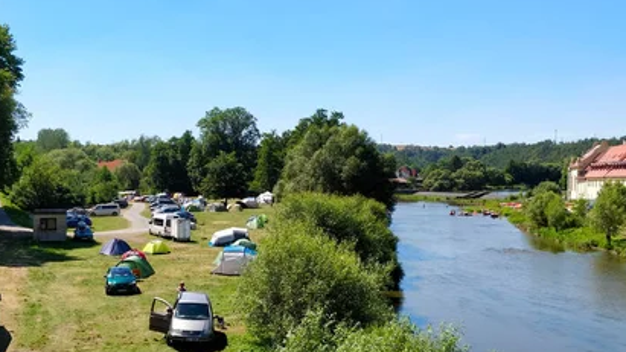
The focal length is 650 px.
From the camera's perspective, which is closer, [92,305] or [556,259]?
[92,305]

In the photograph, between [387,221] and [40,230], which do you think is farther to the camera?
[387,221]

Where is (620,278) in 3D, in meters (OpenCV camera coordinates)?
(20.37, 6.81, 44.80)

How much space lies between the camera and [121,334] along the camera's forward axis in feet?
66.7

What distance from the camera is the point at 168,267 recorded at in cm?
3449

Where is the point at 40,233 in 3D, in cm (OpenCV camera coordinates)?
(-1856, 394, 4320)

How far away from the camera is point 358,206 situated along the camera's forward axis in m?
41.0

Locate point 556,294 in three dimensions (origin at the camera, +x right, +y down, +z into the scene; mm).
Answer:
(14156, 6948, 39023)

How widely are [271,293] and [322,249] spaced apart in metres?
2.19

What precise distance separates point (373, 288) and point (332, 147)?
1469 inches

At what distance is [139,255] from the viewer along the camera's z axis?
107 ft

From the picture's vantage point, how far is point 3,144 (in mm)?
44259

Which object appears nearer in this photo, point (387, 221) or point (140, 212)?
point (387, 221)

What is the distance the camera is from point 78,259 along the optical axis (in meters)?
35.7

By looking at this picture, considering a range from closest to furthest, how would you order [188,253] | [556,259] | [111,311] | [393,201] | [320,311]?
1. [320,311]
2. [111,311]
3. [188,253]
4. [556,259]
5. [393,201]

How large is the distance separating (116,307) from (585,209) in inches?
2470

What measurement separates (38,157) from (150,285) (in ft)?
164

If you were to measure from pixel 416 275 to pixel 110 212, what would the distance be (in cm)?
3812

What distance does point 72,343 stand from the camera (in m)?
19.1

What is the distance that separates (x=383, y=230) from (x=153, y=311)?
22.8 m

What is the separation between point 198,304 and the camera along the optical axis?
66.5 ft

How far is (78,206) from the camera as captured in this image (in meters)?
76.4

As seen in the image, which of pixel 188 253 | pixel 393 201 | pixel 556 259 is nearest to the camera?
pixel 188 253
